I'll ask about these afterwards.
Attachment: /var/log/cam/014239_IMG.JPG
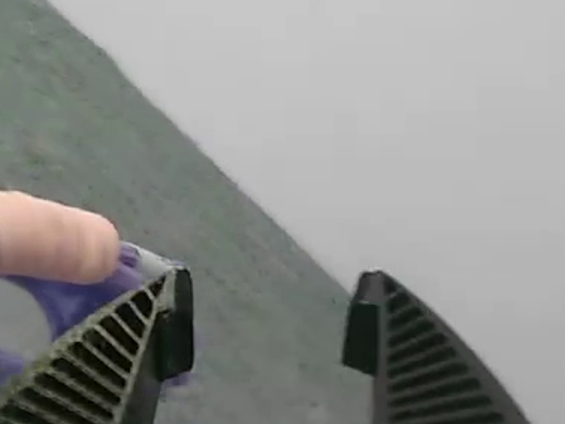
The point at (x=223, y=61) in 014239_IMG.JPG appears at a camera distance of 49.5 centimeters.
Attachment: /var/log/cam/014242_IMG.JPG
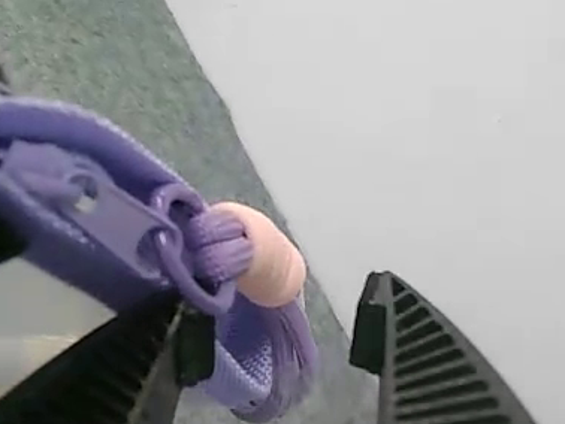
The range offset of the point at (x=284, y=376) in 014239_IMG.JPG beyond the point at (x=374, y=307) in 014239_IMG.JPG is 31.3 centimeters.
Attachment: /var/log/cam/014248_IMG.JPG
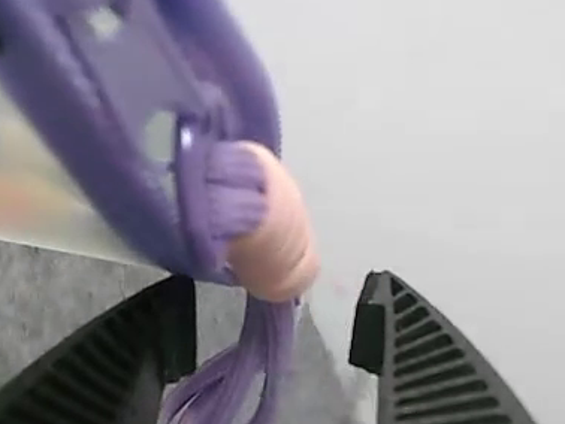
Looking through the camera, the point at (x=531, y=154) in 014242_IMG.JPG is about 43.1 centimeters away.
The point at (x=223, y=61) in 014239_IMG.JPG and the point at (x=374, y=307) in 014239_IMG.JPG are 40.2 centimeters apart.
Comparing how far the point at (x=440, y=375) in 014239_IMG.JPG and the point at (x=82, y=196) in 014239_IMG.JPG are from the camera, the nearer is the point at (x=440, y=375) in 014239_IMG.JPG.
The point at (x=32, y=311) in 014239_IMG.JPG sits 36.1 centimeters from the camera.
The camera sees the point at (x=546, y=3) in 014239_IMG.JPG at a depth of 38.4 centimeters.
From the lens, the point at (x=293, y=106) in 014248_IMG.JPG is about 48.4 centimeters away.
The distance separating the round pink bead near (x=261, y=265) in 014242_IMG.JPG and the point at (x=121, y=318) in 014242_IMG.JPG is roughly 2.9 centimeters.
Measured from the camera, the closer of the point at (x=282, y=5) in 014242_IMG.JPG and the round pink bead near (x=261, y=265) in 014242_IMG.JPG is the round pink bead near (x=261, y=265) in 014242_IMG.JPG.
